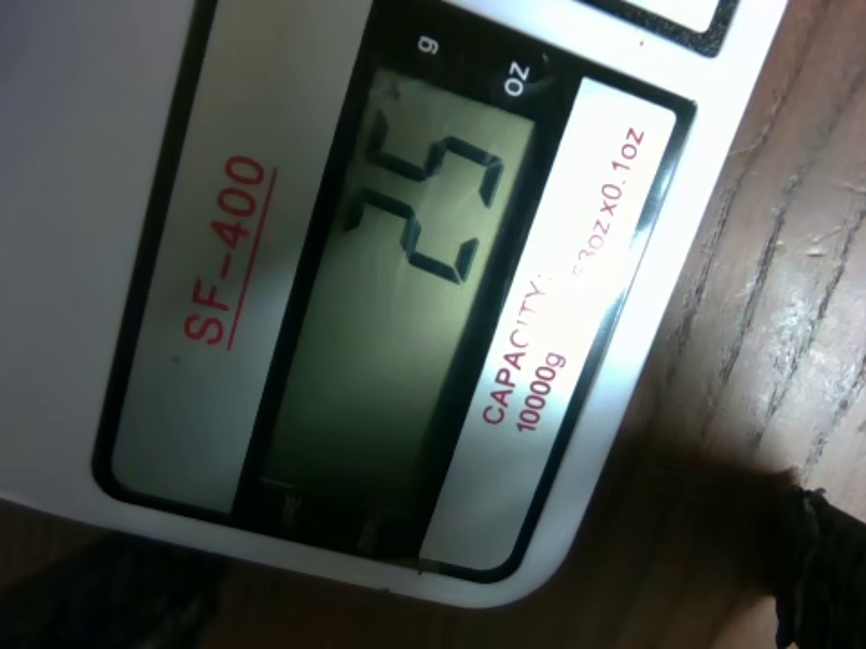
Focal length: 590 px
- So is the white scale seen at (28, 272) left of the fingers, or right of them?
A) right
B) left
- B)
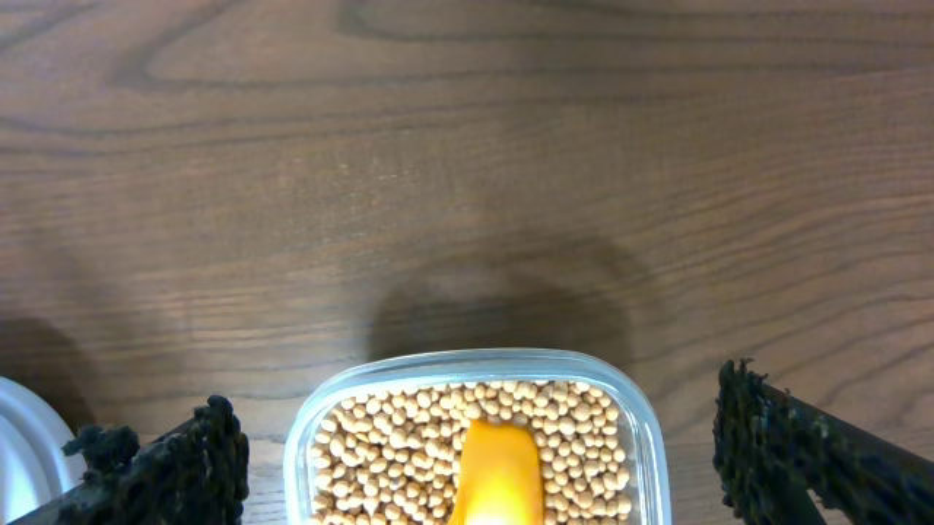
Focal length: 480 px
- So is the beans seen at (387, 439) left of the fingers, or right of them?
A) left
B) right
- A)
